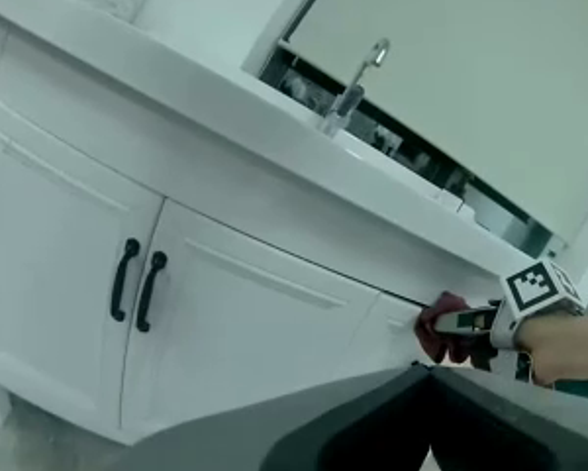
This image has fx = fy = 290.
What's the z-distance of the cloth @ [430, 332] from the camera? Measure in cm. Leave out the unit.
38.5
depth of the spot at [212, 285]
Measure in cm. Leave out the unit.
38.8
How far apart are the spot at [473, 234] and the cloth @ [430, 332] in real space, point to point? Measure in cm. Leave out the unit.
16.4
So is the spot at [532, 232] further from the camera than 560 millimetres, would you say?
Yes.
